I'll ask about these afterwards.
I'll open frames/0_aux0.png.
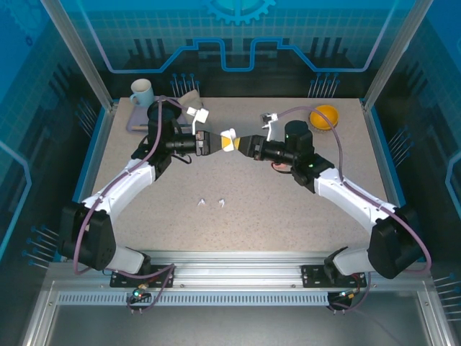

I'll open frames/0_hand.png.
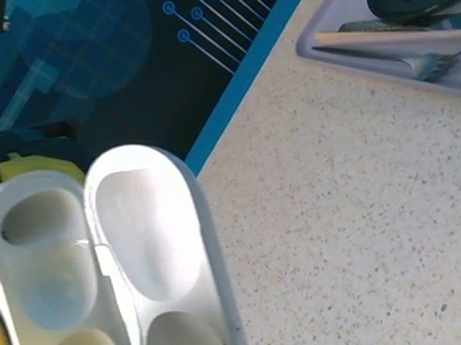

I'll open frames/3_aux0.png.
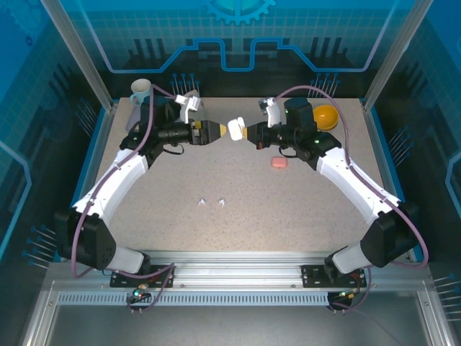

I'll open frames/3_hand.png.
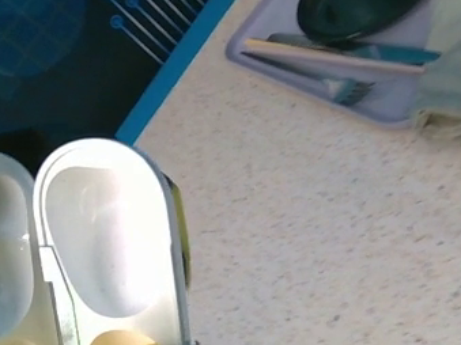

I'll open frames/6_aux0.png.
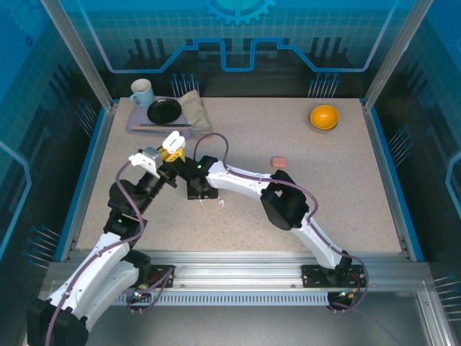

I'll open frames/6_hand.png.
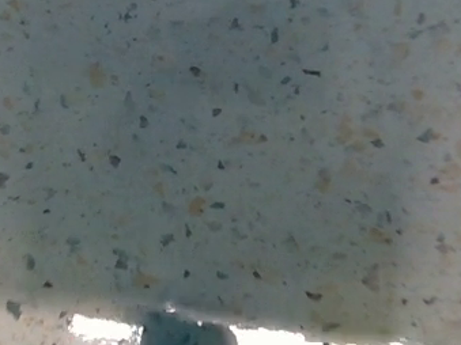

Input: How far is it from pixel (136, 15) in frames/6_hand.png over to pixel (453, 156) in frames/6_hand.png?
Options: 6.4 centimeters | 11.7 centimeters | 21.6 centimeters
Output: 6.4 centimeters
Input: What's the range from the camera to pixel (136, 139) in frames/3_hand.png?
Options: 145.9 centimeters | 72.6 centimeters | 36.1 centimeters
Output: 72.6 centimeters
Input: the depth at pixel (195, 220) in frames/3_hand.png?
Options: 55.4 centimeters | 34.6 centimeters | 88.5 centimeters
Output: 55.4 centimeters
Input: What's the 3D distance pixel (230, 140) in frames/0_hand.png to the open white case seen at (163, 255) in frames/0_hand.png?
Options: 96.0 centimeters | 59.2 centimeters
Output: 59.2 centimeters
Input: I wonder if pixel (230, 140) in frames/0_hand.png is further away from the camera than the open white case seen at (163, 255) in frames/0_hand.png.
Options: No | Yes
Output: Yes
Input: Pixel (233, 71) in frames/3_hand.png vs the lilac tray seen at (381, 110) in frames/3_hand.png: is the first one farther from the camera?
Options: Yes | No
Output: Yes
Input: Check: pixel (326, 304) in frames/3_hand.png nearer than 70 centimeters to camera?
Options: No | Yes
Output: Yes
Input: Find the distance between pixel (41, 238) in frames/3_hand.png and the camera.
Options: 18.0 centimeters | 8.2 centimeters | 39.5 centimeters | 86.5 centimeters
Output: 8.2 centimeters
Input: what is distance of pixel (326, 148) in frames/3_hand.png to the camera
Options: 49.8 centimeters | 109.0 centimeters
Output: 49.8 centimeters
